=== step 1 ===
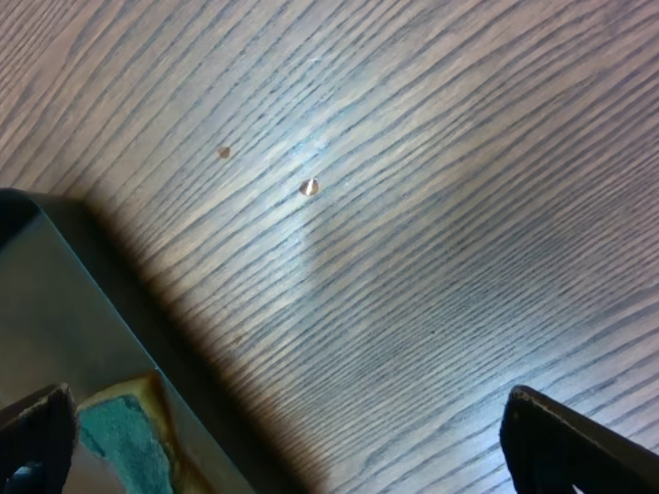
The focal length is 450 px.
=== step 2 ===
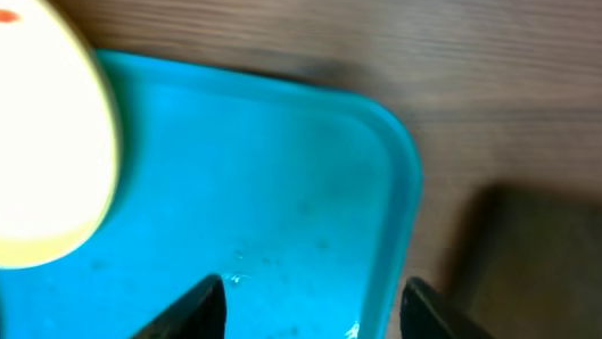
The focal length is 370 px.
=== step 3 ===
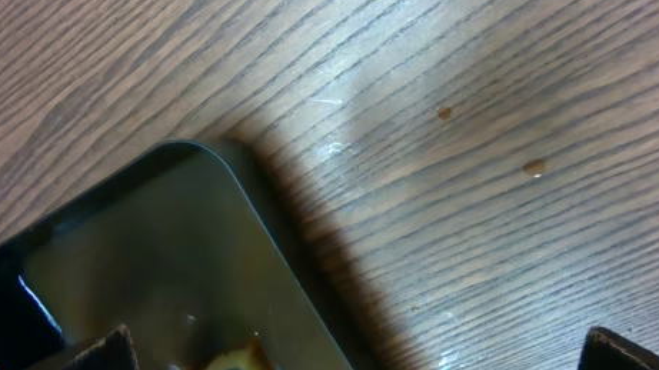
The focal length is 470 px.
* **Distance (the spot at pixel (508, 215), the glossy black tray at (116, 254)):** 21.4 cm
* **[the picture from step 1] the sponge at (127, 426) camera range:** 24.0 cm
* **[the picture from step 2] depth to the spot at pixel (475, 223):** 21.6 cm
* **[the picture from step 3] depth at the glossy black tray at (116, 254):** 27.0 cm
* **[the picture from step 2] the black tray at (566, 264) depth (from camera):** 21.3 cm
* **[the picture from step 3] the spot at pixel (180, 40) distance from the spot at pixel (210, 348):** 17.3 cm
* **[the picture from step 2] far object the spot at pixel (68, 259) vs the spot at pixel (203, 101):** The spot at pixel (68, 259)
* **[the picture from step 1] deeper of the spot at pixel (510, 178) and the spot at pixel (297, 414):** The spot at pixel (297, 414)
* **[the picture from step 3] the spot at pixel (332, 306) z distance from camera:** 24.2 cm
